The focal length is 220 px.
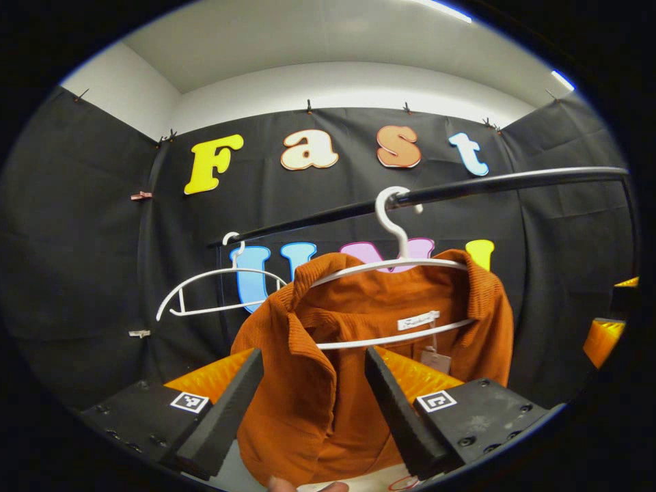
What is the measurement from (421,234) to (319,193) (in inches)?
16.55

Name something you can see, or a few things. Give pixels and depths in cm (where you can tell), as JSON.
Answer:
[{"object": "white hanger", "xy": [392, 263]}, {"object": "black rail", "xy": [491, 184], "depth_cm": 15.1}, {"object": "orange corduroy jacket", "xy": [348, 354]}]

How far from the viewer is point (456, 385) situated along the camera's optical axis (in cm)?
7.5

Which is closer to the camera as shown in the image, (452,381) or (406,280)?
(452,381)

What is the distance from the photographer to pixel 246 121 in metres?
0.880

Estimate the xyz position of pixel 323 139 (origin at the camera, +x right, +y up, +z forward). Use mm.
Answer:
(-12, 524, 848)

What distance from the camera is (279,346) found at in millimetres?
218

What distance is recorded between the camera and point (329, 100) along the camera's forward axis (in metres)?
0.970

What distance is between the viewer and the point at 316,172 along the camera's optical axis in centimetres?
82.7

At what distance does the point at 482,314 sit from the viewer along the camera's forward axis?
0.691 ft

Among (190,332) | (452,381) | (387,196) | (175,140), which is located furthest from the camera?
(175,140)

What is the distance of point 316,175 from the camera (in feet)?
2.709

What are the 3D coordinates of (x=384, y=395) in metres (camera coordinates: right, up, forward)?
(0.031, -0.088, 0.086)

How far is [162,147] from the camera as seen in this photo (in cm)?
84.2

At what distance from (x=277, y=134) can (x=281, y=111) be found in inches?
10.22

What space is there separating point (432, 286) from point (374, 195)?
61.3cm

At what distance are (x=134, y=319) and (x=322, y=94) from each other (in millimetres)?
1644

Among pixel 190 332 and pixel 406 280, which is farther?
pixel 190 332
